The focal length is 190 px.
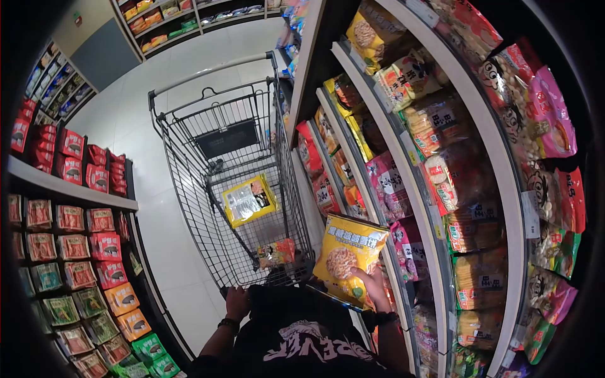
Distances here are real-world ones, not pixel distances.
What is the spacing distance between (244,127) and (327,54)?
440mm

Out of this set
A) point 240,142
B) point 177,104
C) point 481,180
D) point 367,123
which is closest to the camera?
point 481,180

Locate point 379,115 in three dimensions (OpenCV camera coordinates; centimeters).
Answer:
(20.9, -20.1, 48.1)

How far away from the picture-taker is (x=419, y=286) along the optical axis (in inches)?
24.94

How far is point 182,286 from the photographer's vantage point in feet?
6.159

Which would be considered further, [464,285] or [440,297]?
[440,297]

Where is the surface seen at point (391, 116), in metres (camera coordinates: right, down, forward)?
(0.238, -0.195, 0.467)

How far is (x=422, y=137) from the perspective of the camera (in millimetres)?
405

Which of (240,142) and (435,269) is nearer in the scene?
(435,269)

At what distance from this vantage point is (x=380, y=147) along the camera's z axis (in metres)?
0.719

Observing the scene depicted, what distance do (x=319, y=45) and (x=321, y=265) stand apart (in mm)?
708

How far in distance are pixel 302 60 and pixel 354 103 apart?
0.266 metres

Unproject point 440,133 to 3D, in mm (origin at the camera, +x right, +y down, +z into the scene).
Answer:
(332, -133, 372)

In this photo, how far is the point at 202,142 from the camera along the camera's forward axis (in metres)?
0.721

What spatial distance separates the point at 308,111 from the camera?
966 millimetres

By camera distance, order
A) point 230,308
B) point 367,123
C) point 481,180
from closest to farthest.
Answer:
point 481,180 → point 230,308 → point 367,123

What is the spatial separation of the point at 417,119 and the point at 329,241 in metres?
0.409

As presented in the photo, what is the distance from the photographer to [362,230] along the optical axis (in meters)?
0.499

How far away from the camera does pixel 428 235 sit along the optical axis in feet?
1.405

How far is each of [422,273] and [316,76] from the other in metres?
0.869

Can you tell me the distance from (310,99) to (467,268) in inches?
36.28

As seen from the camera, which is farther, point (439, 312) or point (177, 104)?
point (177, 104)

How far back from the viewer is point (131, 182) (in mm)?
1156
